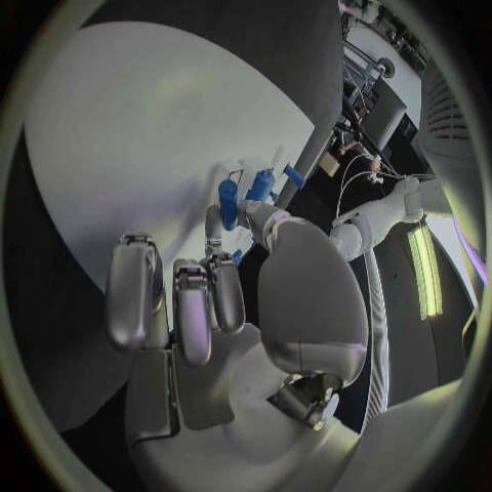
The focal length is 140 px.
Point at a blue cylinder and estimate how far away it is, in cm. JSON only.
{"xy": [263, 181], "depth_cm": 13.3}
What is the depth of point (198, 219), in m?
0.129
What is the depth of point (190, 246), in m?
0.146
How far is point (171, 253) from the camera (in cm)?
12.5
